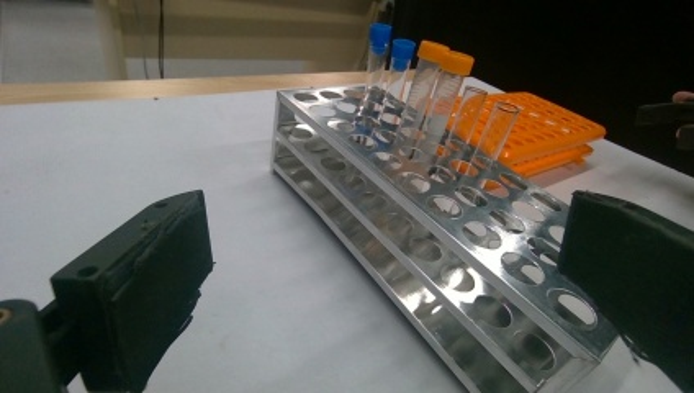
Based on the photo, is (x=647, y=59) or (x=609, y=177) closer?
(x=609, y=177)

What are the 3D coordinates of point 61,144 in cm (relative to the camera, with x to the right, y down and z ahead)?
(-22.4, -4.1, 27.7)

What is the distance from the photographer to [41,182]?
0.786 feet

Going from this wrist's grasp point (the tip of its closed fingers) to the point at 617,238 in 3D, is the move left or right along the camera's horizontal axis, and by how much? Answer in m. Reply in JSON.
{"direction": "right", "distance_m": 0.050}

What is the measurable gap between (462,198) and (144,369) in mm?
166

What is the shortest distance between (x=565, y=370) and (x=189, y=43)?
5.386 ft

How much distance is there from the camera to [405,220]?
0.671ft

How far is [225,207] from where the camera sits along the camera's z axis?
0.845 feet

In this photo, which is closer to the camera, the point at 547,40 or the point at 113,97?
the point at 113,97

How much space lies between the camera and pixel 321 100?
0.266 meters

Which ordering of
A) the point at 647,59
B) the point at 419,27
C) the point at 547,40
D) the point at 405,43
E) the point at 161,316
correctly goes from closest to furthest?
the point at 161,316 < the point at 405,43 < the point at 647,59 < the point at 547,40 < the point at 419,27

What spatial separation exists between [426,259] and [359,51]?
194.8 centimetres

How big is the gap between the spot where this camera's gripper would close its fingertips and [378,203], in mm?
106

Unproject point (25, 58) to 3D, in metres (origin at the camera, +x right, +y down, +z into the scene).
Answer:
(-1.679, -0.725, 1.847)

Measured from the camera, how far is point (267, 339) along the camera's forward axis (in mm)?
181

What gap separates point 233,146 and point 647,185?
50.6 centimetres

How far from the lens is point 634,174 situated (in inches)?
18.77

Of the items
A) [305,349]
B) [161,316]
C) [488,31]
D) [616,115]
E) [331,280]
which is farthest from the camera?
[488,31]

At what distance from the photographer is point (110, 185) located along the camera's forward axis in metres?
0.251

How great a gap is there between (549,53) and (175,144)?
1251mm

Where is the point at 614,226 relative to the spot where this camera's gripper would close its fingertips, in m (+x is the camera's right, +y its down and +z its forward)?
(0.050, 0.005, -0.033)

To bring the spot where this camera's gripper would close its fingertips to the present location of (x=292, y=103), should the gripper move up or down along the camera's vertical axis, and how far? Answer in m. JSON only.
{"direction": "up", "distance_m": 0.068}

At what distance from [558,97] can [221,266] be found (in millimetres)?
1268

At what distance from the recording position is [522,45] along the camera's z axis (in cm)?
122.8

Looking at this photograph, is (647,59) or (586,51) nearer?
(647,59)

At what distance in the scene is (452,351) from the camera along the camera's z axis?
0.593ft

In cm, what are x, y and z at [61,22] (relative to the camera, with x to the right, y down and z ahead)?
(-193.2, -118.3, 239.1)
